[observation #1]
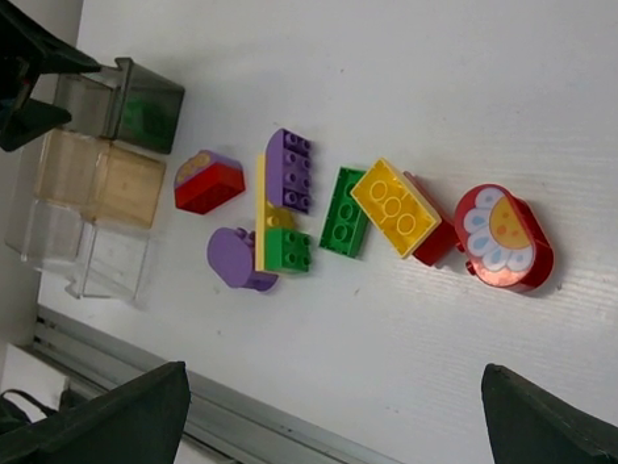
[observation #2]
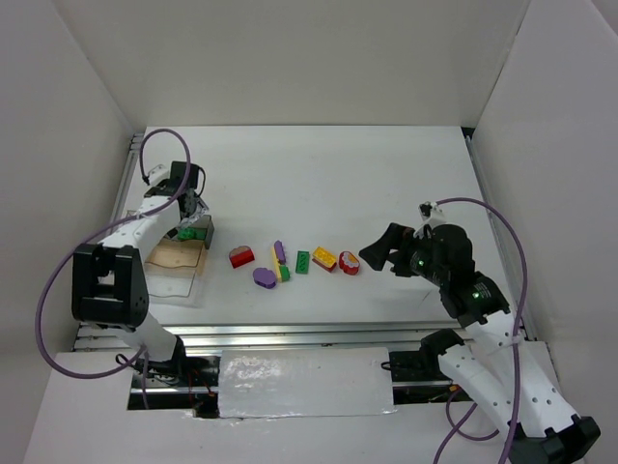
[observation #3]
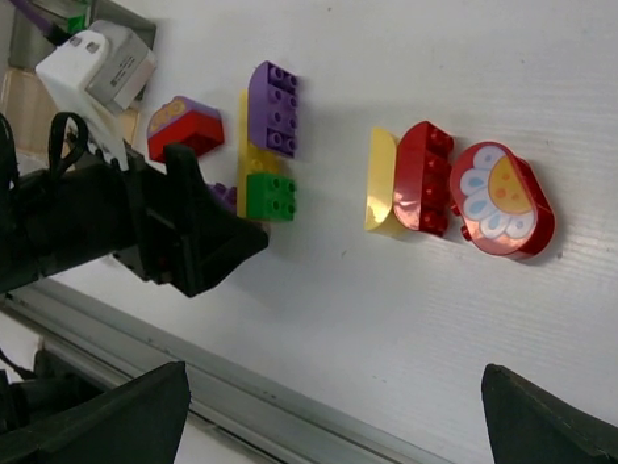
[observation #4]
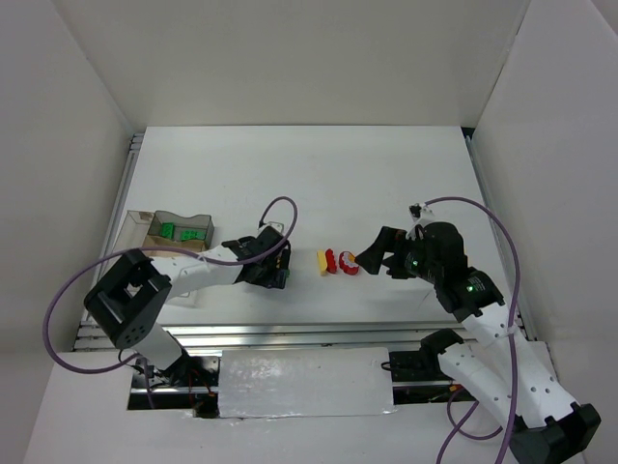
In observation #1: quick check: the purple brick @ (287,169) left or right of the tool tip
Left.
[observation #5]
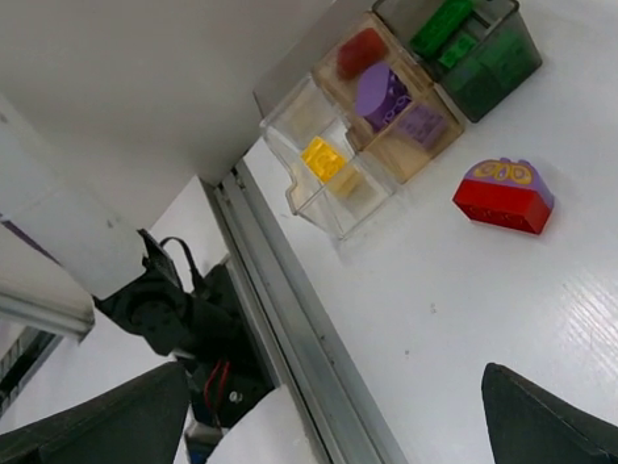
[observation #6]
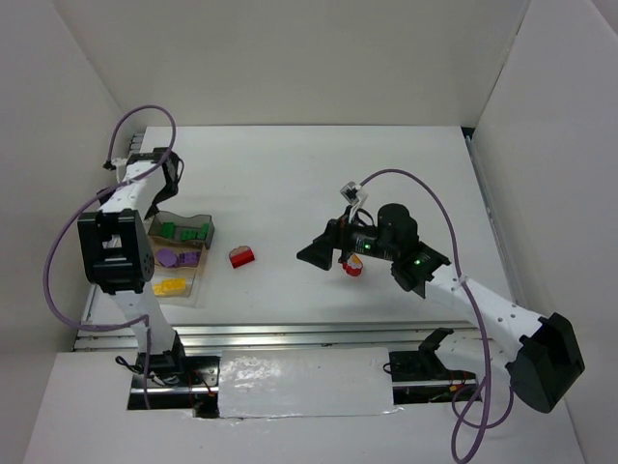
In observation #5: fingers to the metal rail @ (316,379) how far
325 millimeters.
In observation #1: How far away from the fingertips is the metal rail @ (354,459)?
255 millimeters.
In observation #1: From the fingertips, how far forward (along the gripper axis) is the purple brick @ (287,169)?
260 millimeters.
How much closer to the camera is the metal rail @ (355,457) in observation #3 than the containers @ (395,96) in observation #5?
121 millimeters.
